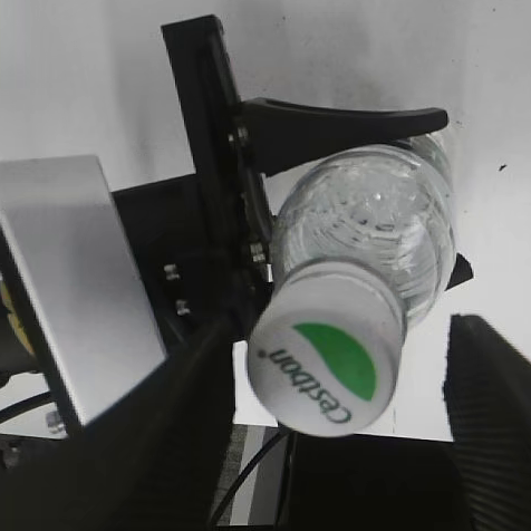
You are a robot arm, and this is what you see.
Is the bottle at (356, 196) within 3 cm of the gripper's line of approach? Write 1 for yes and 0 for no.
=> 1
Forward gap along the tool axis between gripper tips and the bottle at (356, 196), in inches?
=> 2 in.
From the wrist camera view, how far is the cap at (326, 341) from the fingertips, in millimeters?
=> 14 mm.
